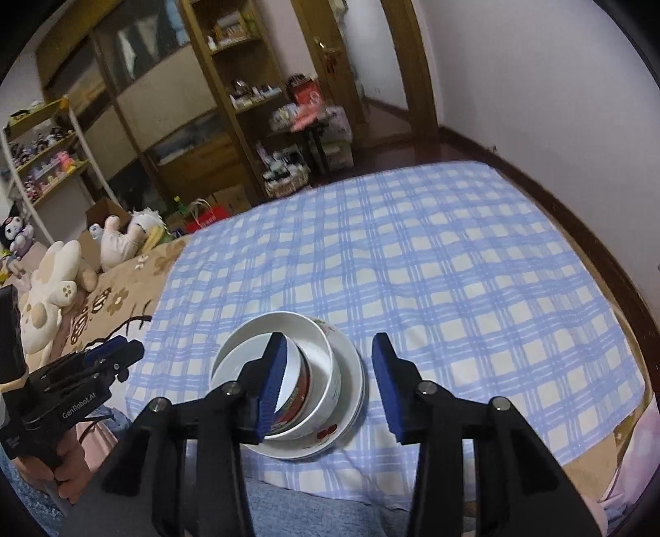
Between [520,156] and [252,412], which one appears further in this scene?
[520,156]

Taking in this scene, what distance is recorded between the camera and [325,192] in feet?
1.976

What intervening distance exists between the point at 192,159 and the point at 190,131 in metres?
0.203

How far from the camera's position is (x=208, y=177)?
1502mm

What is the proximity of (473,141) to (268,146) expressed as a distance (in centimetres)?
148.0

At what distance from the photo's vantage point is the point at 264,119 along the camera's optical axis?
140.5 centimetres

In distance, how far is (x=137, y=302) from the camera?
556 mm

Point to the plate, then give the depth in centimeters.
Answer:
(355, 368), 27.0 centimeters

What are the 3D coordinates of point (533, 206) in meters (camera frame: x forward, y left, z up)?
(0.384, -0.418, 0.138)

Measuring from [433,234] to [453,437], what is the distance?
0.393 meters

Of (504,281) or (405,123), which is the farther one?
(405,123)

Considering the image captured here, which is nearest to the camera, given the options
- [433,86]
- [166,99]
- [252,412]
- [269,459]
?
[252,412]

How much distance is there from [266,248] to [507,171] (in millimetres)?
1534

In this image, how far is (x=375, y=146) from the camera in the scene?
6.522ft

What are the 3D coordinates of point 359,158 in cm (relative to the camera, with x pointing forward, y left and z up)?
(185.7, -23.9, 90.6)

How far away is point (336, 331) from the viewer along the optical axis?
30.7 centimetres

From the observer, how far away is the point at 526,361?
21.9 centimetres

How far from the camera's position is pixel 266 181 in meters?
1.471
